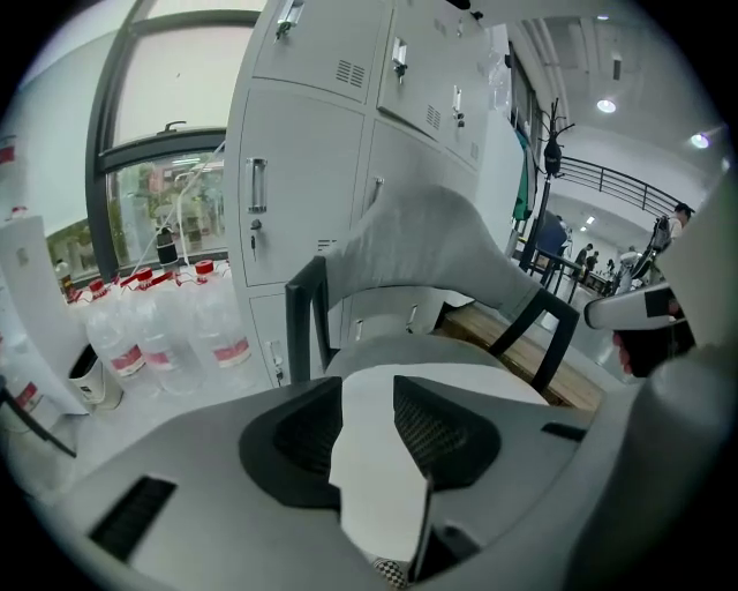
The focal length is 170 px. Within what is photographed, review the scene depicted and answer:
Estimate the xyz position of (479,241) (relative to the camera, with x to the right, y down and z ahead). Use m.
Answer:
(0.294, -0.135, 0.403)

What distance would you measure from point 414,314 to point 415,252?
0.438 m

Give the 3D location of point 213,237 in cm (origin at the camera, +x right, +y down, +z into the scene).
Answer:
(-130.9, -47.9, 117.6)

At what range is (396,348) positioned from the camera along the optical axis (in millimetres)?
363

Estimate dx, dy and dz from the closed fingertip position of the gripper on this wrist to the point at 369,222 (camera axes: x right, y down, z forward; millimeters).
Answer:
(-2, -213, 266)

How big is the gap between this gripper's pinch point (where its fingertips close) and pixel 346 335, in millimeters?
529

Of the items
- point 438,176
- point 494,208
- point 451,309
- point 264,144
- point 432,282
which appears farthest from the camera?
point 451,309

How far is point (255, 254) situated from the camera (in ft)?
1.133

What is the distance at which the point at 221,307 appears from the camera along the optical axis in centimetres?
47.5

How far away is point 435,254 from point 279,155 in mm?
434

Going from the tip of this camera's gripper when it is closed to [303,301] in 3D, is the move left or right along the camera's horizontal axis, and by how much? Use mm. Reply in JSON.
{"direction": "left", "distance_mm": 73}

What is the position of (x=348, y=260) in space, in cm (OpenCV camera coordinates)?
(-3.7, -6.6, 34.6)

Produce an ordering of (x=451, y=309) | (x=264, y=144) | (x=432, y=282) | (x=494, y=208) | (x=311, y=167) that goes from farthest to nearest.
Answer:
(x=451, y=309), (x=494, y=208), (x=432, y=282), (x=311, y=167), (x=264, y=144)

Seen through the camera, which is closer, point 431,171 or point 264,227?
point 264,227

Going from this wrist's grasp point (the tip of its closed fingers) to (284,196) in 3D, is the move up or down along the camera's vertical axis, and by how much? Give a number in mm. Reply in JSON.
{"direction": "up", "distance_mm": 259}

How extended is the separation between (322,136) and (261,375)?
692 mm

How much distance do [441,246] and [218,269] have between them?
2.357 feet

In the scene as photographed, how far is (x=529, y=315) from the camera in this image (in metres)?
0.318

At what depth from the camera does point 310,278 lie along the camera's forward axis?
0.197 meters

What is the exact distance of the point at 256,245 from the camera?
0.338 meters

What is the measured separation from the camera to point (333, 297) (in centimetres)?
32.5

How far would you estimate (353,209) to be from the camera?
42.3cm

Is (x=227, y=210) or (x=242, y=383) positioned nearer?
(x=227, y=210)

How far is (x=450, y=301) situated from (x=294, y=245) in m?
0.834

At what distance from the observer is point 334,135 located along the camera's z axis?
1.015ft

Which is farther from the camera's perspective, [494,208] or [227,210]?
[494,208]

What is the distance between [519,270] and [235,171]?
66.0 centimetres
